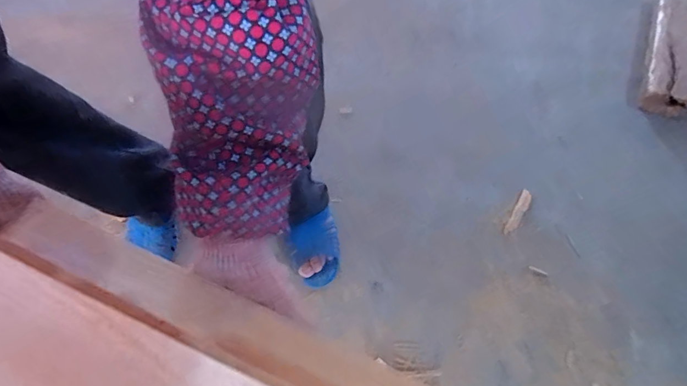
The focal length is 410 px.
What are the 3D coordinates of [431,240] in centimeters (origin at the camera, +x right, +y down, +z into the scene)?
(14.8, 8.0, 70.8)

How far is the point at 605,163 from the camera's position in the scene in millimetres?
820

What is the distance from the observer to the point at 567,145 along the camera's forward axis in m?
0.842

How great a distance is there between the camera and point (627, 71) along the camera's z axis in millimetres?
939

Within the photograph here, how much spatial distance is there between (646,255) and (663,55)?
488mm

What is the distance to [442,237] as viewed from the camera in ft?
2.333

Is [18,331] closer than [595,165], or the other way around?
[18,331]

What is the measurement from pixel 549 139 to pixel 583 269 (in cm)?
30.8

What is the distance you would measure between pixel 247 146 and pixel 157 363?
0.221m

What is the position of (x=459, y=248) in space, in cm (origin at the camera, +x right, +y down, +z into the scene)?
(19.0, 9.1, 69.5)

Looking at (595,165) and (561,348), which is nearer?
(561,348)

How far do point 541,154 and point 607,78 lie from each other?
0.963 ft

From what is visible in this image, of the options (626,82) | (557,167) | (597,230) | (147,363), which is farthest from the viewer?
(626,82)

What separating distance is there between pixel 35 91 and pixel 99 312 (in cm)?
43.4

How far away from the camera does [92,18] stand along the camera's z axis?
88.3cm

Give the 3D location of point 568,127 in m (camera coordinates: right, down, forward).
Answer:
(0.460, -0.136, 0.870)

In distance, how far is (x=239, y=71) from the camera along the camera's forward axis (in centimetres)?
28.4

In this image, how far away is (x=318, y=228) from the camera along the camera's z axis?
68.5 cm

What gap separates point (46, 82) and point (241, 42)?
0.337 metres

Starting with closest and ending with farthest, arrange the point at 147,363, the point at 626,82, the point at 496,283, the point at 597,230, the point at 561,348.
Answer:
the point at 147,363 < the point at 561,348 < the point at 496,283 < the point at 597,230 < the point at 626,82

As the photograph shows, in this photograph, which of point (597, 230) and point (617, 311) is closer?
point (617, 311)

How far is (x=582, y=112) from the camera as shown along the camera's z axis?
2.950 feet

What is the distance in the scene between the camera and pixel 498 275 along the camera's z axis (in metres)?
0.657
